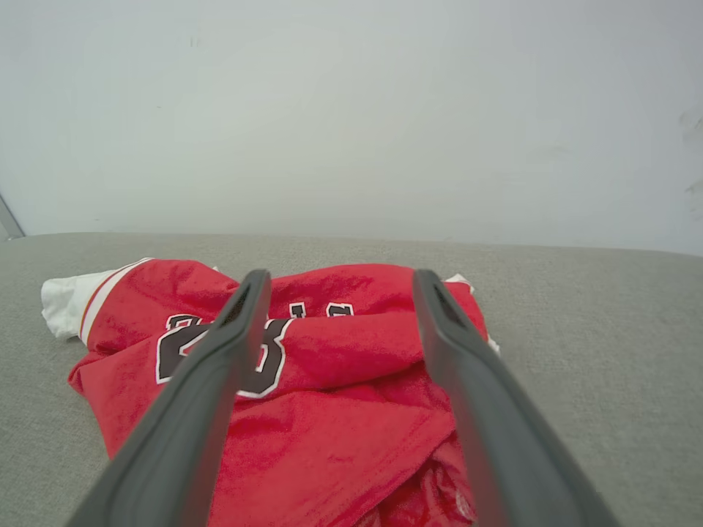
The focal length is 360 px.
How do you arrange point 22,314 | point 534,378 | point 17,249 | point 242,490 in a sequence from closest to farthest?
1. point 242,490
2. point 534,378
3. point 22,314
4. point 17,249

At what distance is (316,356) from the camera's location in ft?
0.768

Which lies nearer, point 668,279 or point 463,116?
point 668,279

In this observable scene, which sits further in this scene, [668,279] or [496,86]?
[496,86]

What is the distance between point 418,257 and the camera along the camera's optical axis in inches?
16.33

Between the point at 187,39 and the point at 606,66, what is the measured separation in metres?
0.608

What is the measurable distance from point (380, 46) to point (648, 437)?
0.521m

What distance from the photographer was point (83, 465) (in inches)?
8.67

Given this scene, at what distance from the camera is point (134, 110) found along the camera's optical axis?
617 millimetres

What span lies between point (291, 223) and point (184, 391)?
623 mm

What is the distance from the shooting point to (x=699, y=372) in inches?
10.12

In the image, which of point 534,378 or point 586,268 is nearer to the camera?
point 534,378

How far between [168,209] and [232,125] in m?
0.246

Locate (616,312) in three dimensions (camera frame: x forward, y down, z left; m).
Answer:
(0.316, 0.043, -0.231)

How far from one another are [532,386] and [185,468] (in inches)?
9.95

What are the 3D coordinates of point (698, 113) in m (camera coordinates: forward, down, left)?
(0.472, -0.203, -0.468)

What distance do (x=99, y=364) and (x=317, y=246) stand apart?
27.1 centimetres

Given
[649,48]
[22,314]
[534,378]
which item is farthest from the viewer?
[649,48]

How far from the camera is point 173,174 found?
0.671 metres

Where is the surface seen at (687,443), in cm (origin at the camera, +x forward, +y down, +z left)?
(21.5, 11.0, -20.5)

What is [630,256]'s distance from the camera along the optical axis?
0.408 m

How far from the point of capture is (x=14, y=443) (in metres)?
0.234

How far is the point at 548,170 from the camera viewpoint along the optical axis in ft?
1.790
